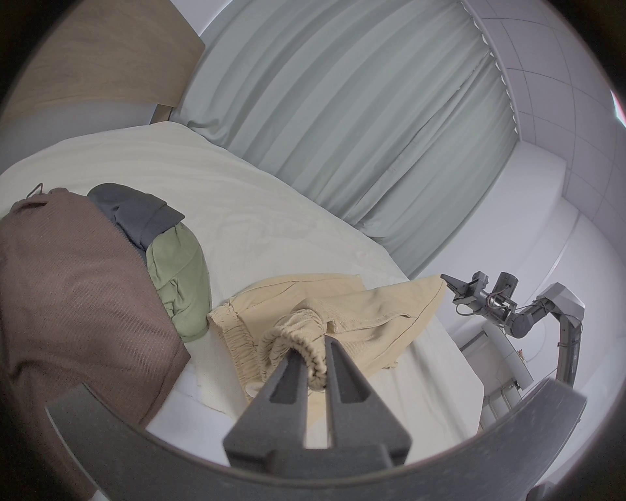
- The surface at x=390, y=173 is how far from the camera (cm)? Digits only.
= 115.1
- Measured from the camera, is the surface at x=416, y=199 farther than the surface at x=188, y=170?
= yes
- What's the z-distance of the surface at x=461, y=263 from the camera (cm)? Digits only.
= 162.5
- Now find how far the surface at x=390, y=173 is from the surface at x=416, y=199. Answer in cm. Digits only.
= 43.7
- Estimate the distance that separates the surface at x=306, y=176 and the surface at x=188, y=170. Answer in cm. Digits only.
= 81.4
- Estimate depth: the surface at x=376, y=116. Answer in cm. Digits only.
= 88.2
- Distance from the surface at x=376, y=116 to the surface at x=461, y=263 (cm)? Digits only.
= 186.6
- Would you say the surface at x=325, y=228 or the surface at x=306, y=176 is farther from the camera?
= surface at x=306, y=176
